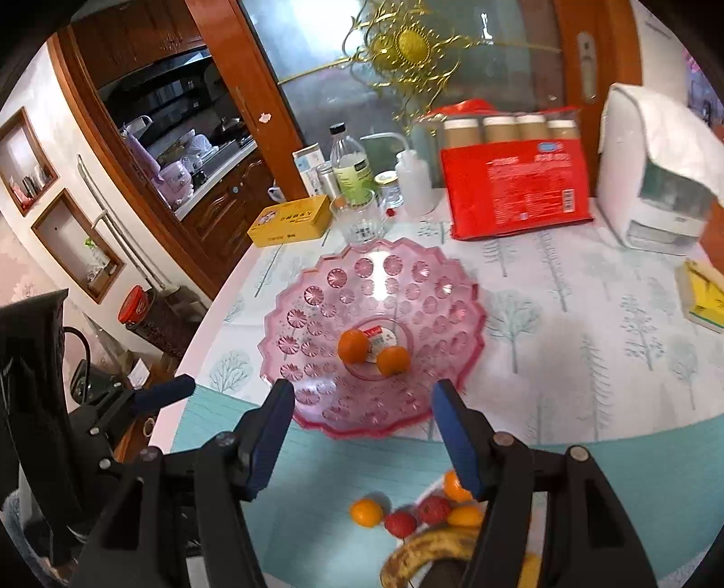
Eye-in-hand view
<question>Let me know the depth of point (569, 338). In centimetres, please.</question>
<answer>28.9 cm</answer>
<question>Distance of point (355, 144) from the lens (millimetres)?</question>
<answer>493 mm</answer>
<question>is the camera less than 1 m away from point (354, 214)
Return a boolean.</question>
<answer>true</answer>
